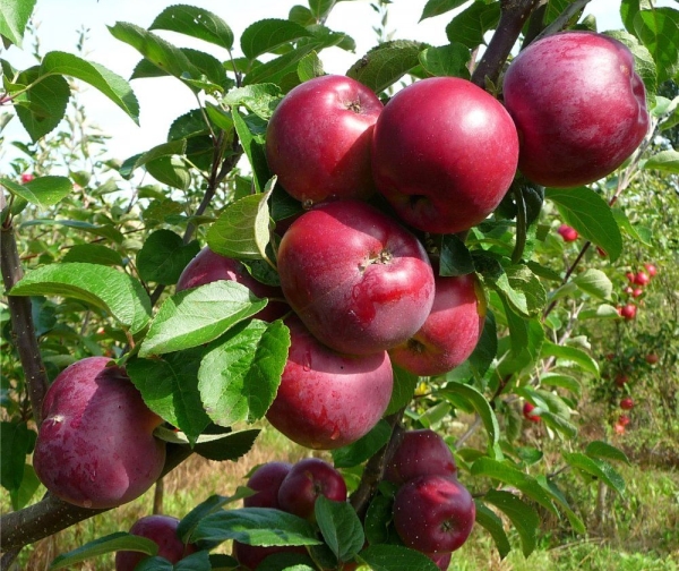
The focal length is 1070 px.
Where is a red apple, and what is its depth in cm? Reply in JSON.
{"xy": [355, 277], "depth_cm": 53.1}
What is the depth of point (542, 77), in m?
0.53
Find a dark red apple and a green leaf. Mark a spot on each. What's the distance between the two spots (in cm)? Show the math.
Dark red apple: pixel (444, 154), depth ≈ 52.1 cm
Green leaf: pixel (92, 290), depth ≈ 58.4 cm
Offset across the image ≈ 19.8 cm
Depth offset = 58.4 - 52.1 = 6.3 cm
Distance = √(offset across the image² + depth offset²) = √(19.8² + 6.3²) = 20.8 cm
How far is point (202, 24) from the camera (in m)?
0.77
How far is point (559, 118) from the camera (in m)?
0.53
